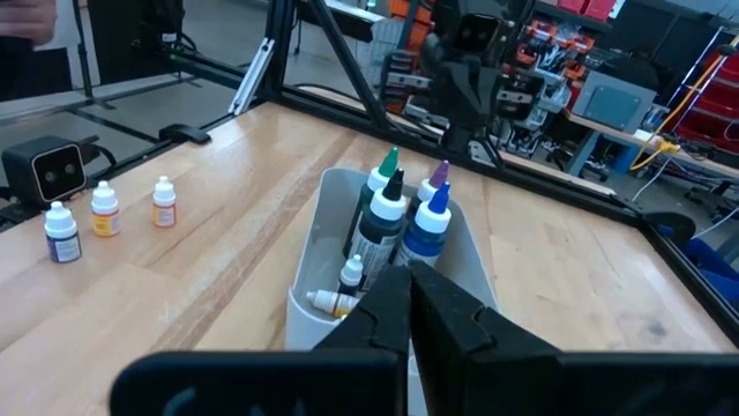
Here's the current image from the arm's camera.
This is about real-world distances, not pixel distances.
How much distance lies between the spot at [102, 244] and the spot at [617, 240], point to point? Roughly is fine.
about 27 inches

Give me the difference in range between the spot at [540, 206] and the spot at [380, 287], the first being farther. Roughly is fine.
about 21 inches

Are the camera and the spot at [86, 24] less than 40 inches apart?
nope

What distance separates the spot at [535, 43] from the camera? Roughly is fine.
about 77 inches

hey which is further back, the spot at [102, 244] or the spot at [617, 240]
the spot at [617, 240]

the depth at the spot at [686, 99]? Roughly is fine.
about 132 inches

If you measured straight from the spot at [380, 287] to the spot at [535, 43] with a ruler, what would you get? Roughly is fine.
about 88 inches

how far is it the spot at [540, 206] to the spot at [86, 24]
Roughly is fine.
about 104 inches

